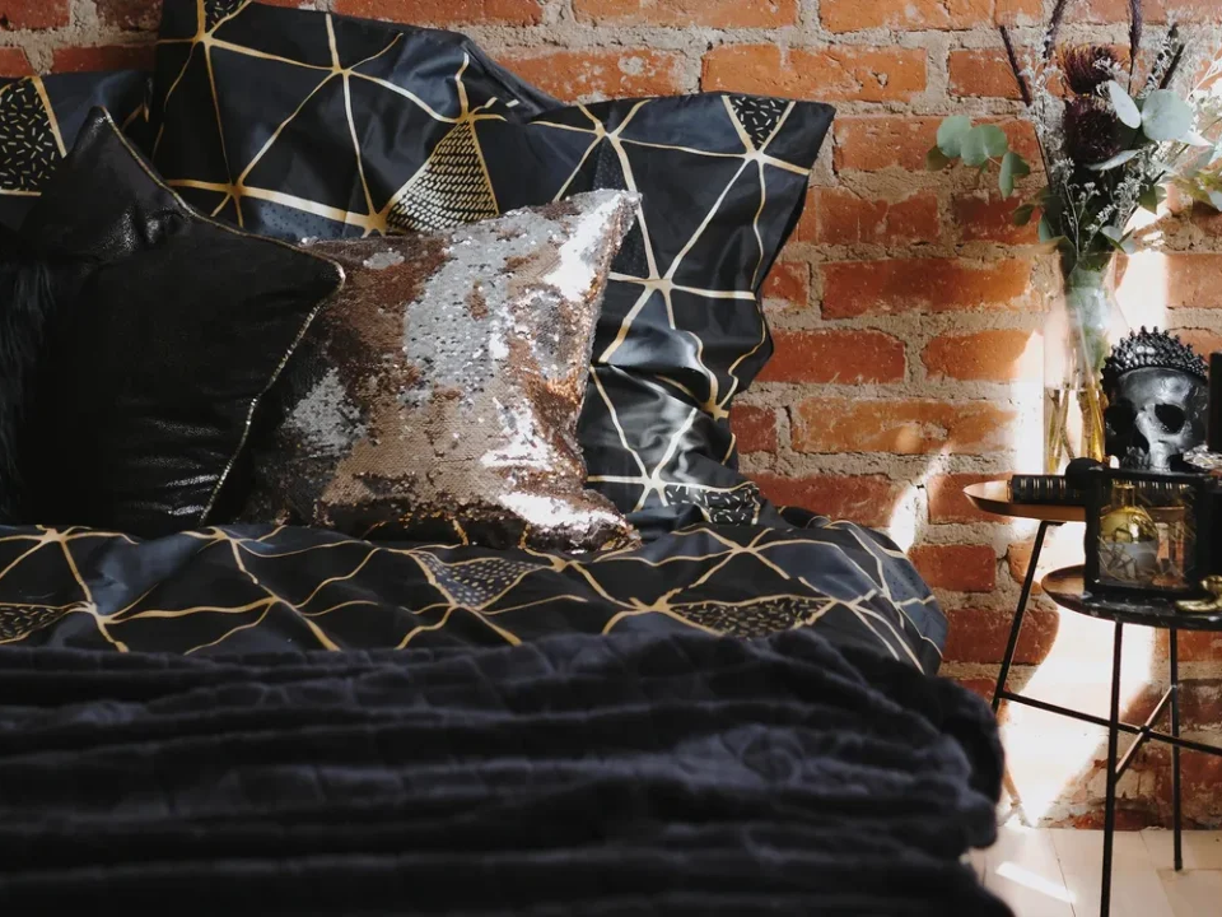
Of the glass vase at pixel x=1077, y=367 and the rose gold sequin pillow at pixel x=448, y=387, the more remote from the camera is the glass vase.
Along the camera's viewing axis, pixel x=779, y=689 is 1.47 metres out.
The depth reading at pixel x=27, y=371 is 1.91 metres.
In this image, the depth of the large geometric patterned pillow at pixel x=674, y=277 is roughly 2.16 metres.
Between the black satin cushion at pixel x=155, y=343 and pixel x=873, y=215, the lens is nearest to the black satin cushion at pixel x=155, y=343.
